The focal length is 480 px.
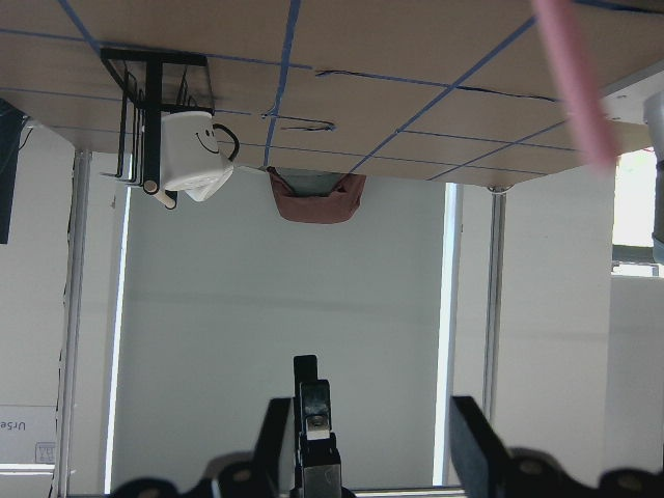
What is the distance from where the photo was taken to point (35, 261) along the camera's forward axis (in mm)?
2199

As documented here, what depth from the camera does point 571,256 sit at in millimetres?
2588

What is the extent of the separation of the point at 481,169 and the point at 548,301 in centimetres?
162.4

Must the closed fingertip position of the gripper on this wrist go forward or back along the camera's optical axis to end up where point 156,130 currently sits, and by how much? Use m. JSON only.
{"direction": "forward", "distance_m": 0.453}

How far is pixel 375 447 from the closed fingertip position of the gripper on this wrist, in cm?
251.3

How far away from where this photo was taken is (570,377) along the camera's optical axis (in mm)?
2575

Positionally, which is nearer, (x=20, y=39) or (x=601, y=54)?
(x=601, y=54)

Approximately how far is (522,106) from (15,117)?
1.006m

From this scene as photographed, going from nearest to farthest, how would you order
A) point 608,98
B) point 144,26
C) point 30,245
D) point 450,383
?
point 144,26, point 608,98, point 30,245, point 450,383

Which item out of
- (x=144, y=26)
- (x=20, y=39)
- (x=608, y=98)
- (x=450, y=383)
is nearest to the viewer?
(x=144, y=26)

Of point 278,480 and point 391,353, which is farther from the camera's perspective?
point 391,353

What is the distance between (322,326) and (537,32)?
6.755 ft

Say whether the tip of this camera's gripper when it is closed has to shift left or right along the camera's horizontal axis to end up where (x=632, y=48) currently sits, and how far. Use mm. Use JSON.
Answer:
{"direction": "right", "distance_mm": 318}

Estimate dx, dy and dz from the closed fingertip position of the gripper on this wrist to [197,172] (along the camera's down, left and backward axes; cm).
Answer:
(-15.7, 19.0, -47.0)

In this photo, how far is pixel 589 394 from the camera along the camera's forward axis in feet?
8.502

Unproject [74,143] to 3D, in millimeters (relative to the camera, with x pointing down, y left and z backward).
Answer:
(-257, 634, -1175)

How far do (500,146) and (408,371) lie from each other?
174.3 cm

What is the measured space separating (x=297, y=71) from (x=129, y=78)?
0.240 meters

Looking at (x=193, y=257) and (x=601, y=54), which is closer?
(x=601, y=54)

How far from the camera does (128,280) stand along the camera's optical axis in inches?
91.21

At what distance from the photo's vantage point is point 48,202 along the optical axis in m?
2.209

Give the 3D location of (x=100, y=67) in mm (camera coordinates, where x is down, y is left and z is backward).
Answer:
(-256, 331, -681)

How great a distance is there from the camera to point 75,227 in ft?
4.024

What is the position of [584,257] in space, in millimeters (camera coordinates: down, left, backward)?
(47, -1351, -2602)

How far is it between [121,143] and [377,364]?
202.4 cm

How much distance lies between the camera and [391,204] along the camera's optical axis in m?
2.506

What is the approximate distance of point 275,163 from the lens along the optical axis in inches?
50.67
